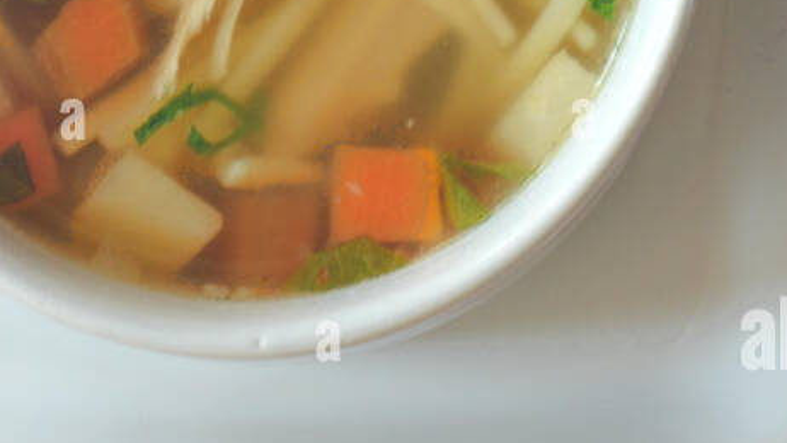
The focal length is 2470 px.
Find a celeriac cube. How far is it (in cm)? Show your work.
Position in the image: (145, 215)
Opposite edges: (84, 198), (213, 235)
Apparent span = sqrt((213 - 84)^2 + (235 - 198)^2) = 134 px
Real span ≈ 1.5 cm
Distance = focal length * real span / apparent span = 2470 * 1.5 / 134 = 27.6 cm
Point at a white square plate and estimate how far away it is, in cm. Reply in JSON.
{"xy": [544, 363], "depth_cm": 29.6}
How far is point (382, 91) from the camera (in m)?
0.28
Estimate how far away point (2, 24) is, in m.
0.27
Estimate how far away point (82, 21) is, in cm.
27.3
